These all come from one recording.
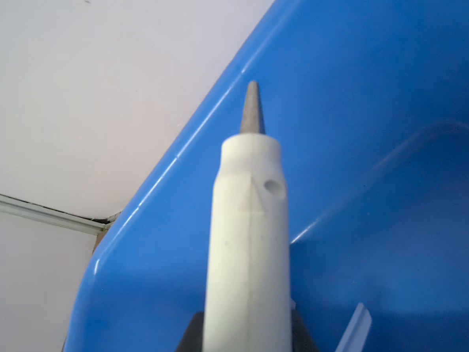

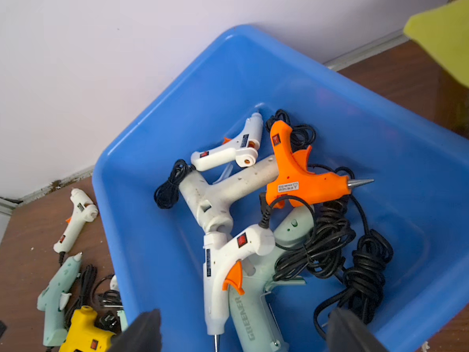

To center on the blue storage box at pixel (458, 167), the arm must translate right.
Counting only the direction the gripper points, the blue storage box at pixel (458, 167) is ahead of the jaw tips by 110 mm.
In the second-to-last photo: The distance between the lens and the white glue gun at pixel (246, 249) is 68 mm.
